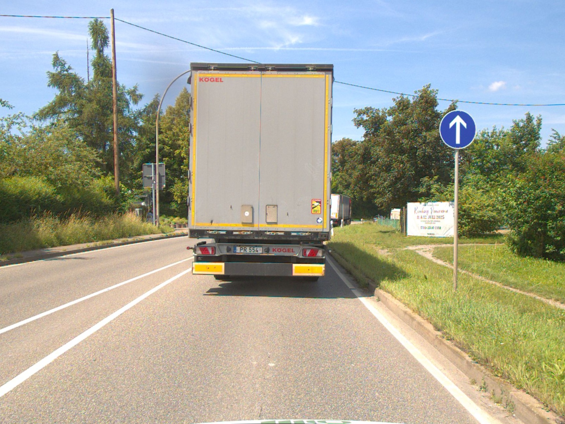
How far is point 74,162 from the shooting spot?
81.8 feet

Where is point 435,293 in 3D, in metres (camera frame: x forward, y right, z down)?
(8.78, 2.35, 1.20)

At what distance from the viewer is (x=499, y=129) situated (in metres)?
66.0

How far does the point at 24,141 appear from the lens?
25.0 metres

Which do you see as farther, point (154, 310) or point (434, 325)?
point (154, 310)

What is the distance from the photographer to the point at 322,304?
31.5 feet

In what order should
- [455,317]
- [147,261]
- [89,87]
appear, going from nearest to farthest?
[455,317] < [147,261] < [89,87]

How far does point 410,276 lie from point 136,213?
27.6 metres

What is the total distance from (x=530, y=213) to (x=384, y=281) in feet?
31.9

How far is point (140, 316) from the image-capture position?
8.12 meters

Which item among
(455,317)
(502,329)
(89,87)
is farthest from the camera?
(89,87)

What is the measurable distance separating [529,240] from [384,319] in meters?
13.0

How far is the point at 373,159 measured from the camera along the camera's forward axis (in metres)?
41.6

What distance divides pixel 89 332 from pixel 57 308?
6.09ft

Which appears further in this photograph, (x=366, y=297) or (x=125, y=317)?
(x=366, y=297)

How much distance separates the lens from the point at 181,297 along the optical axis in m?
9.93

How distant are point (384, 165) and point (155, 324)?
29.3m

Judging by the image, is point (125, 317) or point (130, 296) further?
point (130, 296)

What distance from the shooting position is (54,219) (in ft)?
72.0

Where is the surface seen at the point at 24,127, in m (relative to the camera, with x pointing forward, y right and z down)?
(26.27, -11.98, -3.76)

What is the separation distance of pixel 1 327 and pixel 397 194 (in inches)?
1205

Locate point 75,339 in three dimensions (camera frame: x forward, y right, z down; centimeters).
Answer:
(672, -246, 144)

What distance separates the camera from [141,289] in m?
10.9
